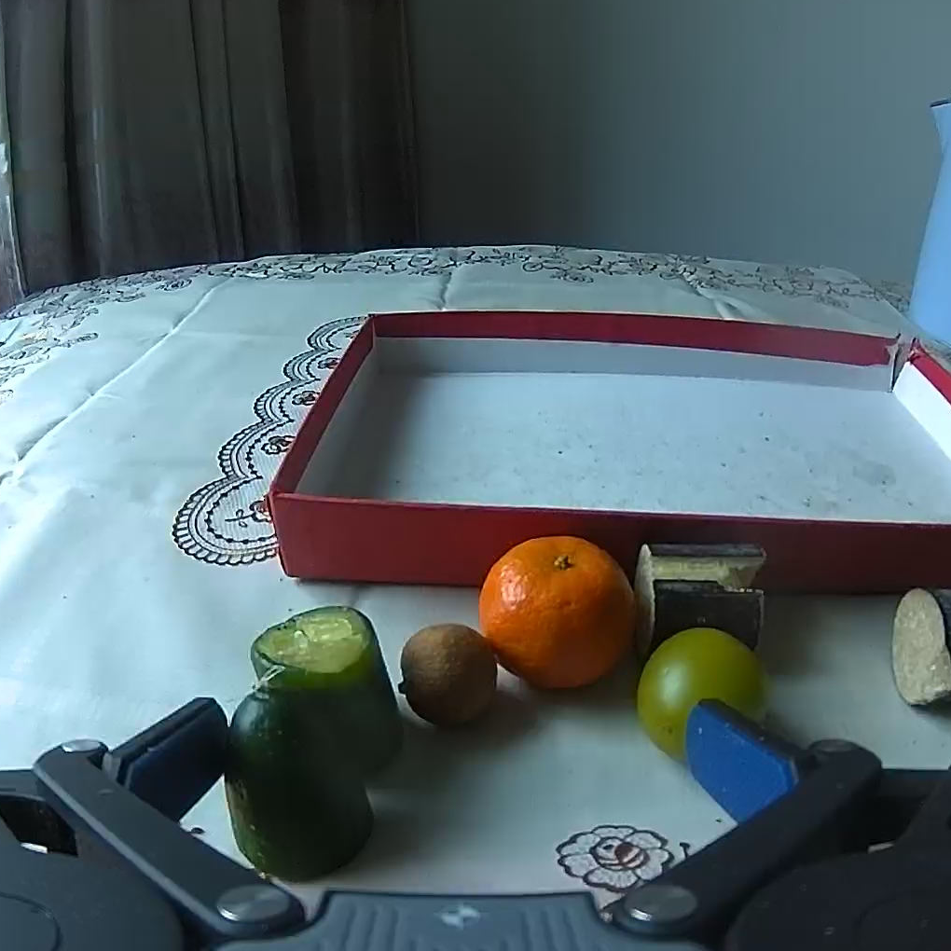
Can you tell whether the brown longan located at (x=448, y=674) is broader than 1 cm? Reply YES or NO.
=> YES.
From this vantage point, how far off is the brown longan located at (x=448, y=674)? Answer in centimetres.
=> Looks like 17.2 cm.
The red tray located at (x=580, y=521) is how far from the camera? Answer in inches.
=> The camera is 7.9 in from the red tray located at (x=580, y=521).
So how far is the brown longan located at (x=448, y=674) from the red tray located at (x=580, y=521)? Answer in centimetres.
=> Straight line: 6.1 cm.
